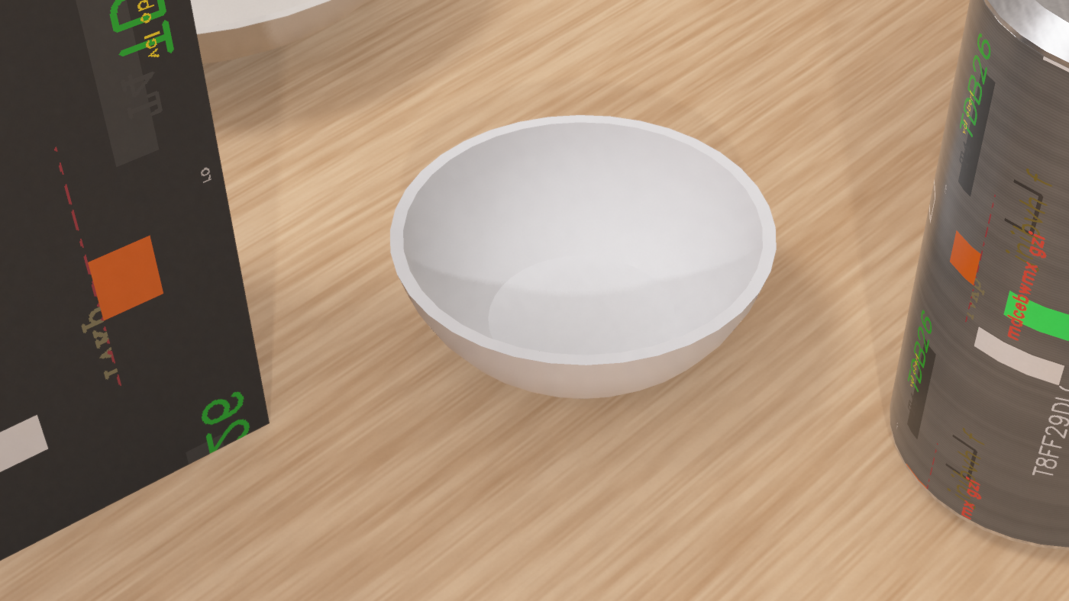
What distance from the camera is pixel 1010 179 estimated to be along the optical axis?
11.05 inches

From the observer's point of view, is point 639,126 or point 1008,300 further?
point 639,126

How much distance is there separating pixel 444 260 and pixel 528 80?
0.100m

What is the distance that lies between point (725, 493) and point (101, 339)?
13.5 centimetres

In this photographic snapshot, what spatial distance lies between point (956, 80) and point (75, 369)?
18.0 cm

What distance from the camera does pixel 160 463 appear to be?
348mm

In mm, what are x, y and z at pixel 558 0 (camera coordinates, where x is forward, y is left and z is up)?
(494, -7, 93)

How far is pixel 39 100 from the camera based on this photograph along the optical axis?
0.917 ft

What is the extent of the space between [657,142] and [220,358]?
0.397 ft

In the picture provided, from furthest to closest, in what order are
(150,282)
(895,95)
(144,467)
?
(895,95), (144,467), (150,282)

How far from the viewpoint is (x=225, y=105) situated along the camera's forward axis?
0.456 meters

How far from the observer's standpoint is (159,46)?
0.289 metres

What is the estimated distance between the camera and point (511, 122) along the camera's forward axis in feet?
1.469

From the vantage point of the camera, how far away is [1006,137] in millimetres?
277

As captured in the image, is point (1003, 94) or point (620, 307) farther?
point (620, 307)

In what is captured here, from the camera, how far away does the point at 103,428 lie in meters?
0.332

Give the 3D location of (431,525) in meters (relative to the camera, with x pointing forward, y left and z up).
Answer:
(0.341, 0.022, -0.048)

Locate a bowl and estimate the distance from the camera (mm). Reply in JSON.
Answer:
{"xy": [582, 252], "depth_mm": 399}
